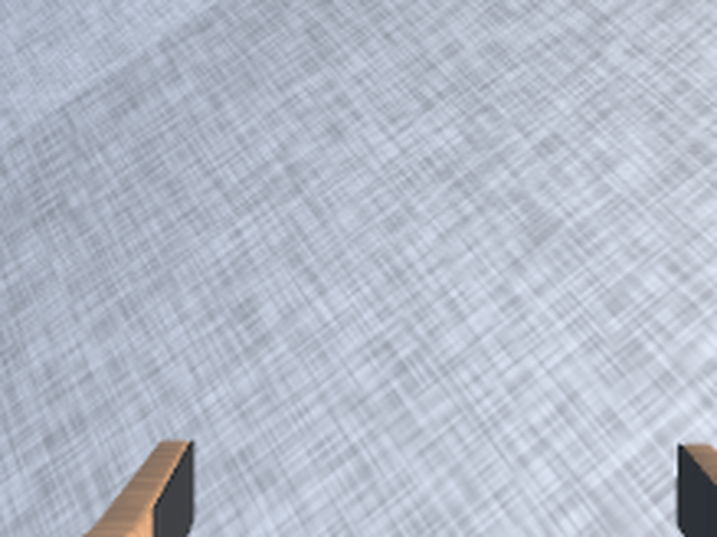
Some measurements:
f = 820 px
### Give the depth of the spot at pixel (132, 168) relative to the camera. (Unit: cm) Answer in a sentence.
The depth is 34.5cm.

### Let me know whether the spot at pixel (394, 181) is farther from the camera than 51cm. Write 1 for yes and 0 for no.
0

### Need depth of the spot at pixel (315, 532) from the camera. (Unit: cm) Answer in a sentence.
It's 26.9cm away.

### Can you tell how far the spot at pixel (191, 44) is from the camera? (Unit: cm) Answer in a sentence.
It's about 36.4cm away.

